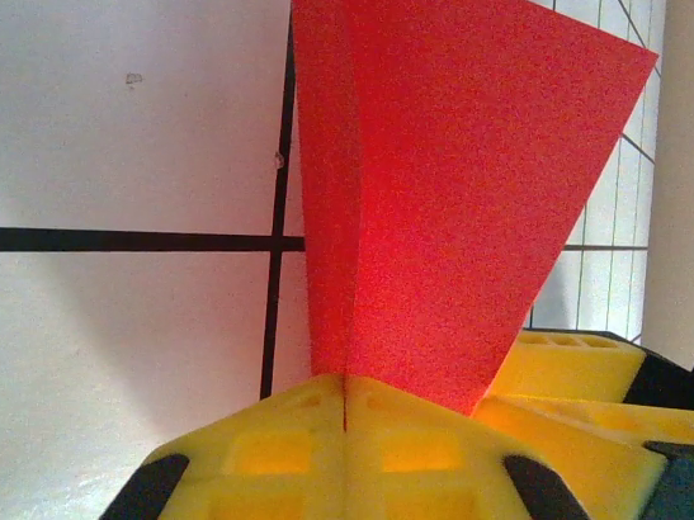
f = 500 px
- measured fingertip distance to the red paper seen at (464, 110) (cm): 7.3
